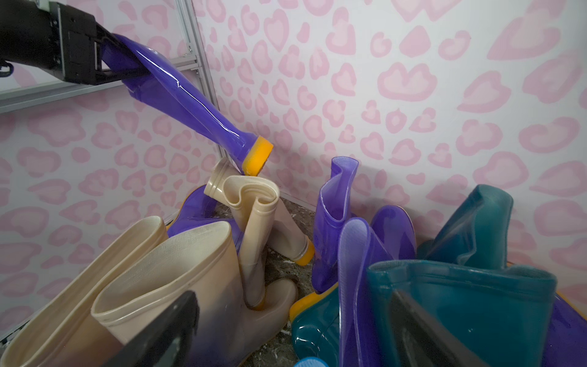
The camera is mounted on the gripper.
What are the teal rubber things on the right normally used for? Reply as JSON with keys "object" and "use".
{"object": "rubber boots", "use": "keeping feet dry in wet or muddy conditions"}
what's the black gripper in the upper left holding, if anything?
a purple rubber boot
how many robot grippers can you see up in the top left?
just one
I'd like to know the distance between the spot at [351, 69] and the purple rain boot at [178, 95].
0.342 m
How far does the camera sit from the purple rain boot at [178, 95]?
0.288 m
